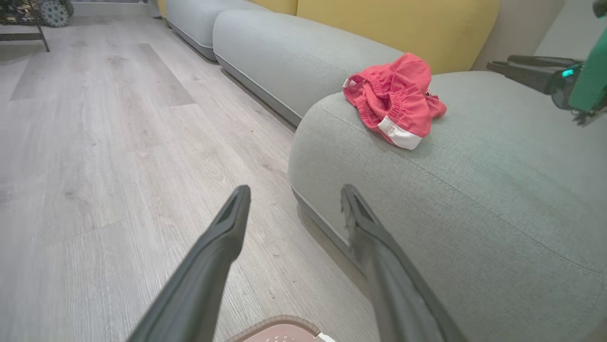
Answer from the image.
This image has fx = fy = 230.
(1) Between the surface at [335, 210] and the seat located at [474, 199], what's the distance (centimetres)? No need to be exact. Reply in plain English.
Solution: The real-world distance between the surface at [335, 210] and the seat located at [474, 199] is approximately 25 cm.
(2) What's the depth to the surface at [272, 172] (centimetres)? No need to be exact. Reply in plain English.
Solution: The depth of the surface at [272, 172] is 82 cm.
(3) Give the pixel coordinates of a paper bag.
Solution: This image doesn't seem to have a paper bag in it.
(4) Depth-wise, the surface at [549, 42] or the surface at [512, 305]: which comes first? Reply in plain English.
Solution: When the surface at [549, 42] and the surface at [512, 305] are compared by distance to the camera, the closer is the surface at [512, 305].
